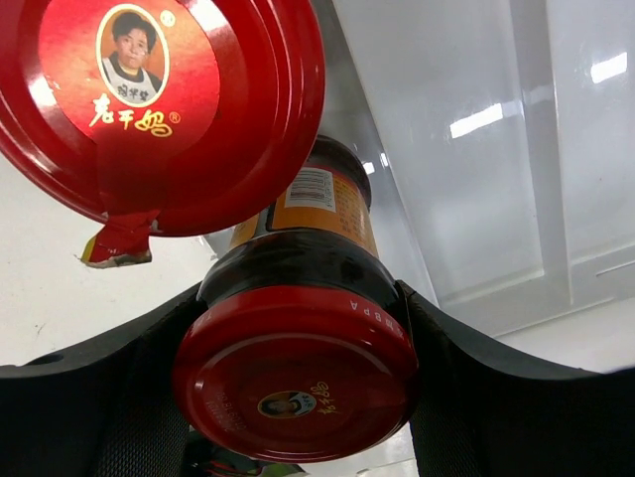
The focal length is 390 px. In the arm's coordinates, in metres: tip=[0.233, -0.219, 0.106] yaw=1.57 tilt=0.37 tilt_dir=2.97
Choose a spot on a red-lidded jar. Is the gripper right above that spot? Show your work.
Red-lidded jar: at (295, 376)
Going straight down, the gripper lands at: (301, 285)
Gap right in the picture ≈ -0.003 m
Gap up in the picture ≈ 0.015 m, ignoring height (the point only appears below the landing spot because of the viewpoint)
Picture right, in the arm's axes = (cos(yaw), sin(yaw)) = (cos(1.57), sin(1.57)) = (0.001, 1.000)
Picture up, in the arm's axes = (-sin(yaw), cos(yaw)) = (-1.000, 0.001)
Move = gap right · picture right + gap up · picture up = -0.003 · (0.001, 1.000) + 0.015 · (-1.000, 0.001) = (-0.015, -0.003) m
Target = tip + move = (0.233, -0.219) + (-0.015, -0.003) = (0.218, -0.222) m
Length of the move = √((-0.015)² + (-0.003)²) = 0.015 m
Lined up (within 0.02 m)? 0.015 < 0.02, so yes
